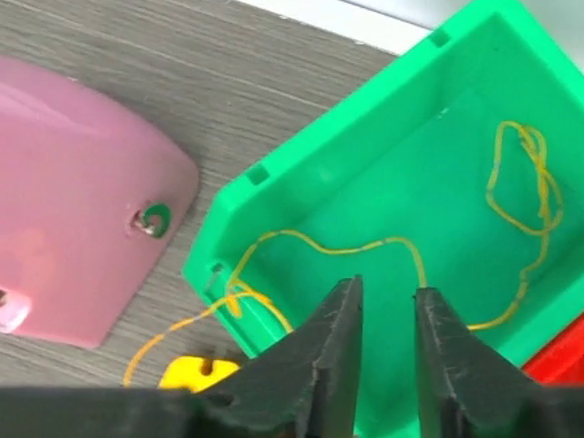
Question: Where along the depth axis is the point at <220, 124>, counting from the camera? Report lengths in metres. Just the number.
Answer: 0.315

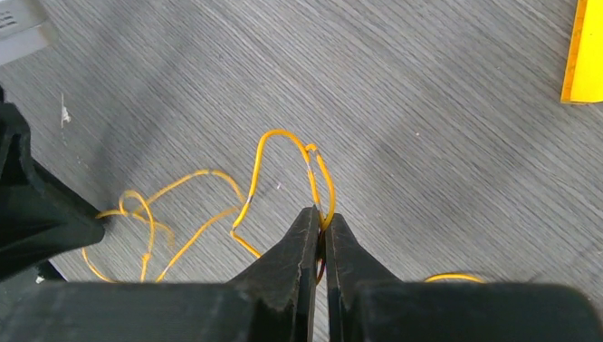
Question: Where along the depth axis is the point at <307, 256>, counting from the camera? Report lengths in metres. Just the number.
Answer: 0.098

